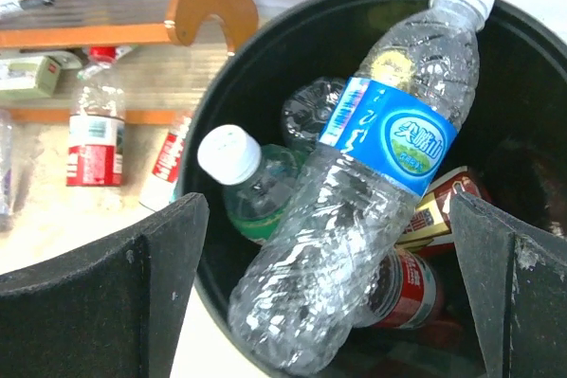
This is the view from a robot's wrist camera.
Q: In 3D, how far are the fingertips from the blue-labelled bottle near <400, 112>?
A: 6.8 cm
